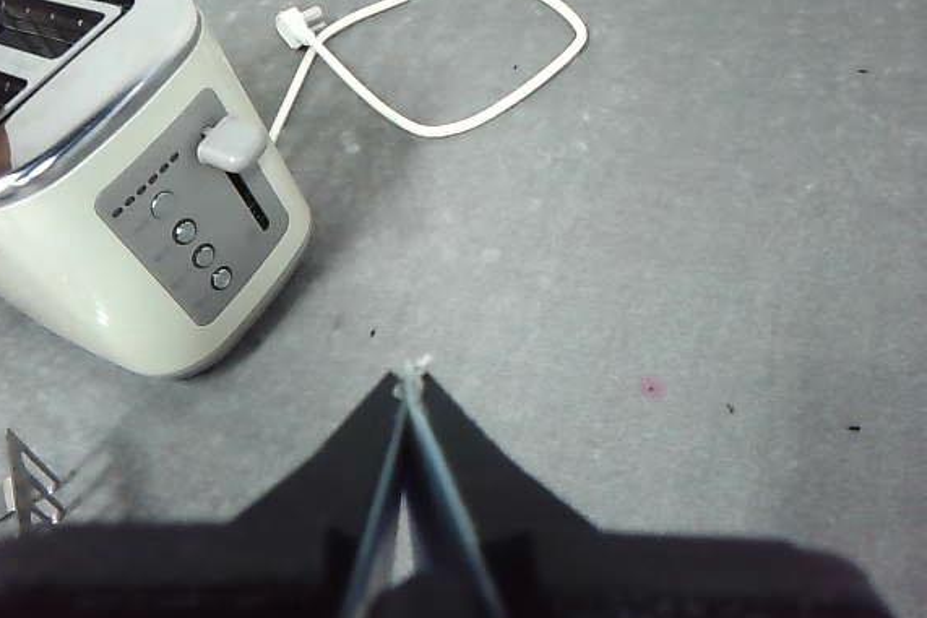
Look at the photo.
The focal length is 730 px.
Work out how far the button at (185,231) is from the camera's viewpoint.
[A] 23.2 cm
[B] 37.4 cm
[B]
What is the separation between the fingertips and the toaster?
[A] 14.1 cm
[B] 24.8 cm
[B]
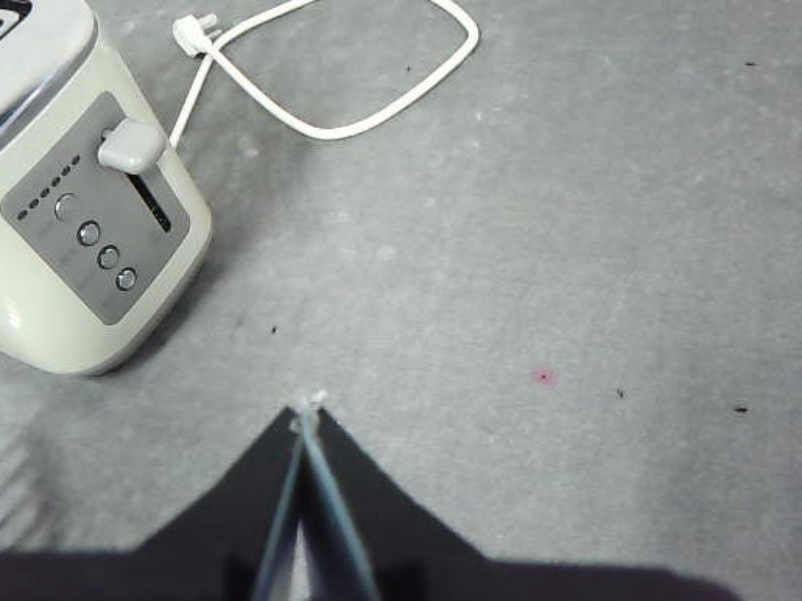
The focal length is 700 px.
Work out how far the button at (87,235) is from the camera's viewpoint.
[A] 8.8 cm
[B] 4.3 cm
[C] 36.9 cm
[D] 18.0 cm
[C]
